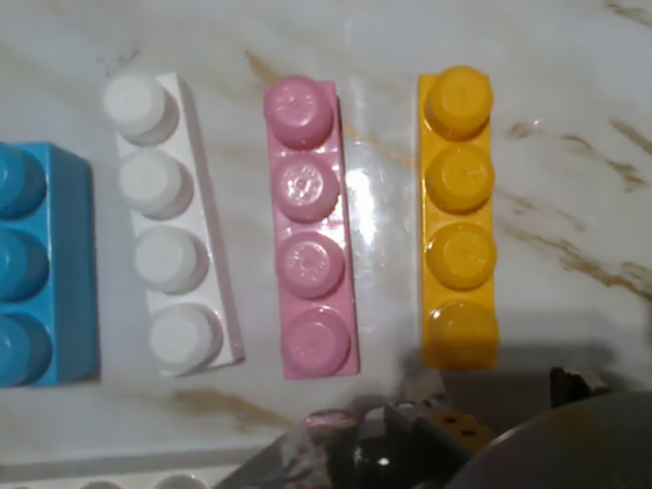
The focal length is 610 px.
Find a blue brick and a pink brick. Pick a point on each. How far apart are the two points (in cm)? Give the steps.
Blue brick: at (23, 256), depth ≈ 22.7 cm
Pink brick: at (302, 103), depth ≈ 24.6 cm
Gap in the image plane ≈ 11.6 cm
Depth gap = 24.6 − 22.7 = 1.9 cm
Straight-line distance = √(gap in the image plane² + depth gap²) = √(11.6² + 1.9²) = 11.8 cm
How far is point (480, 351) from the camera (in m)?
0.244
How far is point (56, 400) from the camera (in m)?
0.275
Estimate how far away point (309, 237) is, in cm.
24.6
